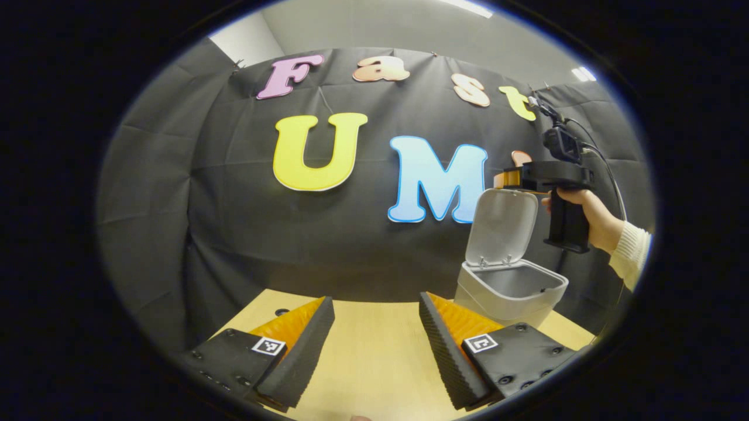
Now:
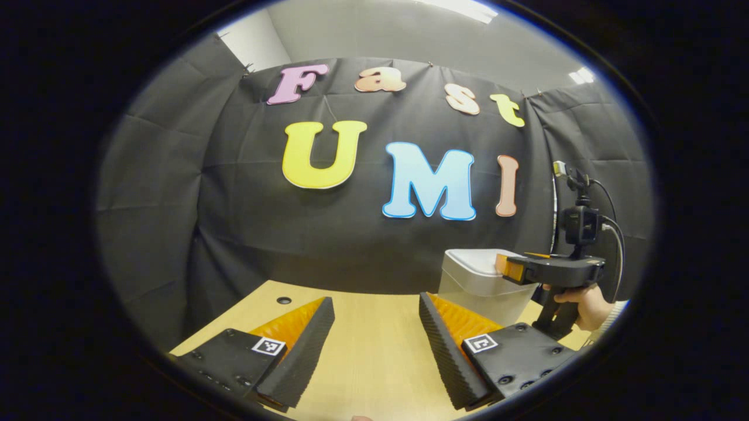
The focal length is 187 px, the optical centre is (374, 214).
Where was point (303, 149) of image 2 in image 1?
[296, 147]
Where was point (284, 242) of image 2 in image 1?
[279, 251]
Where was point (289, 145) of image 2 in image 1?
[280, 142]
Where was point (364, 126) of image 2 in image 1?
[364, 119]
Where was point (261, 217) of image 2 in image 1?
[254, 224]
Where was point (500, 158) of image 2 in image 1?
[514, 154]
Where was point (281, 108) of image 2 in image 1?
[272, 102]
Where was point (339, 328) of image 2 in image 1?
[342, 346]
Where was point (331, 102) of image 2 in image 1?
[327, 94]
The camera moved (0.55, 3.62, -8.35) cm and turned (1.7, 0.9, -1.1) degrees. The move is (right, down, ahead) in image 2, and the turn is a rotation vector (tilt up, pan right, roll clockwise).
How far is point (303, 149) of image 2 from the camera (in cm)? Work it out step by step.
In image 1: (296, 147)
Lens distortion: too large to triangulate
Estimated depth ≈ 66.3 cm
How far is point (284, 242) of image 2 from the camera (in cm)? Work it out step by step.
In image 1: (279, 251)
Lens distortion: too large to triangulate
Estimated depth ≈ 69.2 cm
